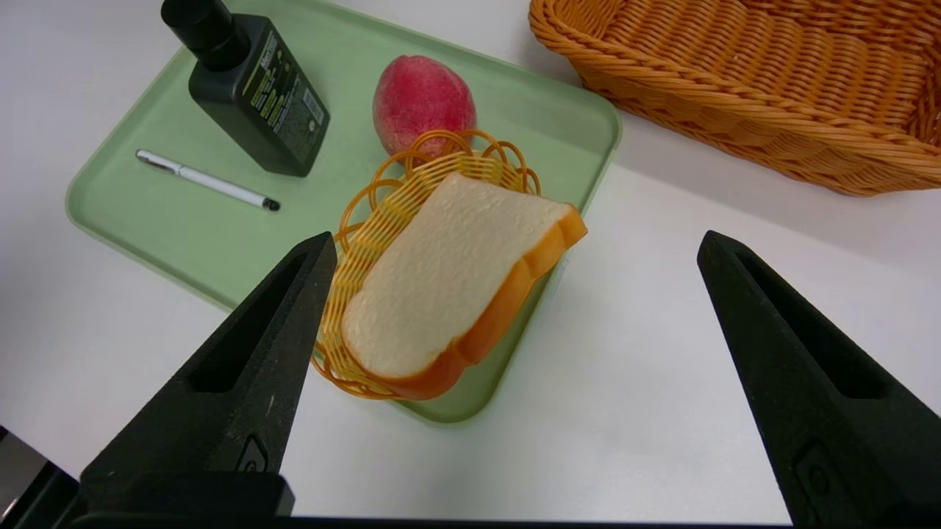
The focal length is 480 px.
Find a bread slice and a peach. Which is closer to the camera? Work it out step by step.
Bread slice: pixel (488, 236), depth ≈ 26.2 cm
Peach: pixel (423, 101), depth ≈ 30.5 cm
Depths: 26.2 < 30.5
Closer to the camera: bread slice
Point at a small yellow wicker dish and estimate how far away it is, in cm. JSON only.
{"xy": [495, 164], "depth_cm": 31.7}
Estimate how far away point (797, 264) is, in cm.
31.7
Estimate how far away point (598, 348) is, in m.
0.31
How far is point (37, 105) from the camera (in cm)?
42.8
